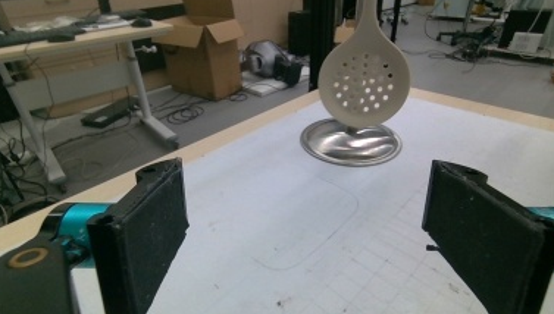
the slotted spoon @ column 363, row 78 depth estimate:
39 cm
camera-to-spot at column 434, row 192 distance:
10 cm
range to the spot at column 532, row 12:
276 cm
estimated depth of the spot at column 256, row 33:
294 cm
